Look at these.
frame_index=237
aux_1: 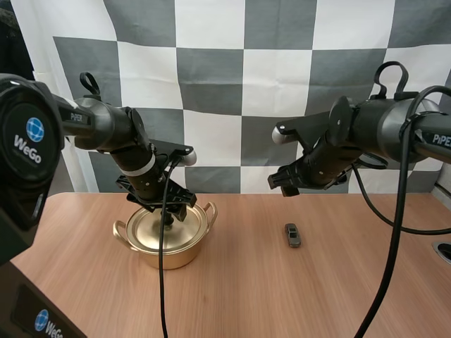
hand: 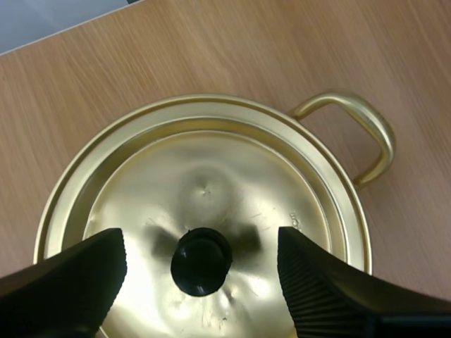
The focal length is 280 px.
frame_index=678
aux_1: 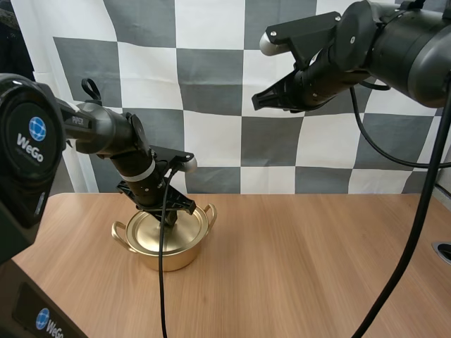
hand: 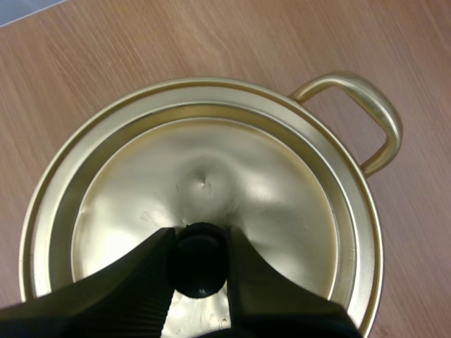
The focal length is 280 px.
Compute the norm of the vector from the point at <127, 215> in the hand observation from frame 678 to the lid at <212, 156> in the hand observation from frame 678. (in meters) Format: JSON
{"answer_m": 0.053}
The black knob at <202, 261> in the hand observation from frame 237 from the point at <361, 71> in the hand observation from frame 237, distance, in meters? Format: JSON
{"answer_m": 0.206}
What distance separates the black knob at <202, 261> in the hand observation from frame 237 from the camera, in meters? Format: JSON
{"answer_m": 0.108}
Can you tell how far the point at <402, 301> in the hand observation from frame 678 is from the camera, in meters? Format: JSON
{"answer_m": 0.203}
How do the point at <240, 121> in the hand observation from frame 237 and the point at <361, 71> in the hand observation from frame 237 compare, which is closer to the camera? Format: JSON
{"answer": "point at <240, 121> in the hand observation from frame 237"}
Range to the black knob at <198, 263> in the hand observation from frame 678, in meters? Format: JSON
{"answer_m": 0.113}
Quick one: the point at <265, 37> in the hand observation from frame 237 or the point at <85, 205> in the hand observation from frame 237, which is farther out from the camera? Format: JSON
{"answer": "point at <265, 37> in the hand observation from frame 237"}
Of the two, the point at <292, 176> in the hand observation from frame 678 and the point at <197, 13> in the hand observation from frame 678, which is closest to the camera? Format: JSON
{"answer": "point at <292, 176> in the hand observation from frame 678"}
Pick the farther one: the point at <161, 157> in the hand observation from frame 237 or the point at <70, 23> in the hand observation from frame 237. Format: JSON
{"answer": "point at <70, 23> in the hand observation from frame 237"}
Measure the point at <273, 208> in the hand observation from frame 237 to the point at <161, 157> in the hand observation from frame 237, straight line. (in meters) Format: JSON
{"answer_m": 0.067}
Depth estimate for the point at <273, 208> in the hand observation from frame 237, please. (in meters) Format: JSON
{"answer_m": 0.148}
